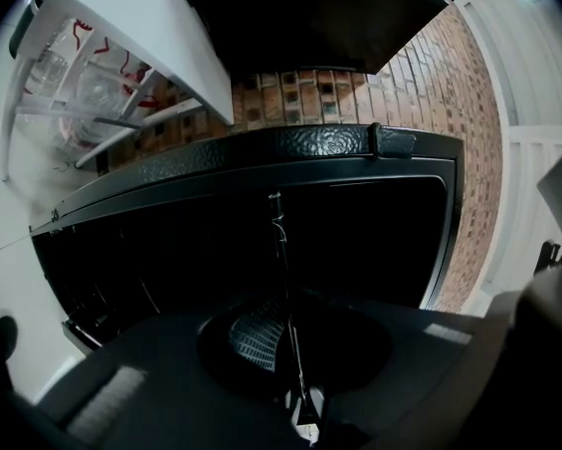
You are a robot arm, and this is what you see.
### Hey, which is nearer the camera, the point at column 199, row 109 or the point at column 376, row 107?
point at column 199, row 109

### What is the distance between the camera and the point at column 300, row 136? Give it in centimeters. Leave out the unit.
8.0

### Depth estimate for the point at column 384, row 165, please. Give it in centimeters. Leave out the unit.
8.4

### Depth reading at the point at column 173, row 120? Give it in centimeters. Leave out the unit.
40.2

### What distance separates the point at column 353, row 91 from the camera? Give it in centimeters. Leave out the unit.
35.2

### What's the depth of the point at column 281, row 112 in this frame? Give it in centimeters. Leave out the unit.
39.1

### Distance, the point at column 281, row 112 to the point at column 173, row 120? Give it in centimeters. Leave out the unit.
38.9

